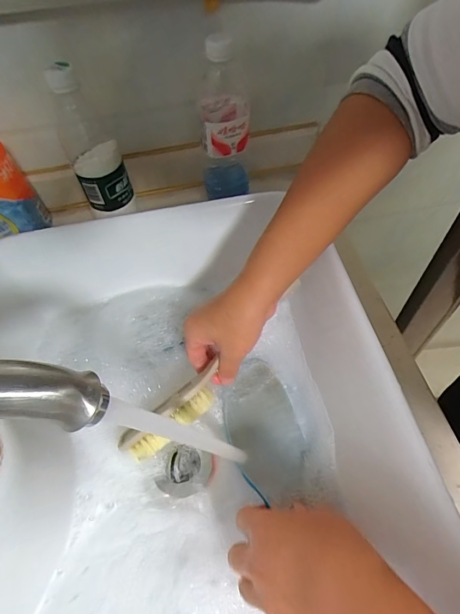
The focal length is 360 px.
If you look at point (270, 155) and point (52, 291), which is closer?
point (52, 291)

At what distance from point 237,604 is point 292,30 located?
0.60 metres

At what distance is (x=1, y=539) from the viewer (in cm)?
29.7

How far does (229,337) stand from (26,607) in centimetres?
26.4

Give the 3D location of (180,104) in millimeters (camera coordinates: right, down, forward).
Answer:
(-68, -280, 505)

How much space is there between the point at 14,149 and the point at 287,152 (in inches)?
16.21

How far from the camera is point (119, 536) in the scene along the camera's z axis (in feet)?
1.03

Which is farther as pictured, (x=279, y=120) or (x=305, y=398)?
(x=279, y=120)

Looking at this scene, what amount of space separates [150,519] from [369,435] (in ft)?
0.69

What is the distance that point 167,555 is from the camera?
0.995 feet

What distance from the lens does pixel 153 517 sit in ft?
1.06

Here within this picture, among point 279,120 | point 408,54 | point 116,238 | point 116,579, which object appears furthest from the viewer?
point 279,120

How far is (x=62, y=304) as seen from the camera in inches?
16.27

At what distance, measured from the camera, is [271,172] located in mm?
606

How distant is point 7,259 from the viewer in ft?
1.23

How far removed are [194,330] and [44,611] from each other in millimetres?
249

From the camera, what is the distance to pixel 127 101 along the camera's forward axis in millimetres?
500

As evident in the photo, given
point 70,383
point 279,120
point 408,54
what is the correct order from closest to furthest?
1. point 70,383
2. point 408,54
3. point 279,120

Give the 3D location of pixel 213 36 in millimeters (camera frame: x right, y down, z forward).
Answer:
(-17, -294, 395)

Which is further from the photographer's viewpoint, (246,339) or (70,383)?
(246,339)

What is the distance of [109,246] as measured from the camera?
0.40m

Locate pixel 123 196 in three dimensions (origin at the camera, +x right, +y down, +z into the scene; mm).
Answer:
(-141, -147, 486)

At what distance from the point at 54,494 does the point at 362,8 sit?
0.68 meters
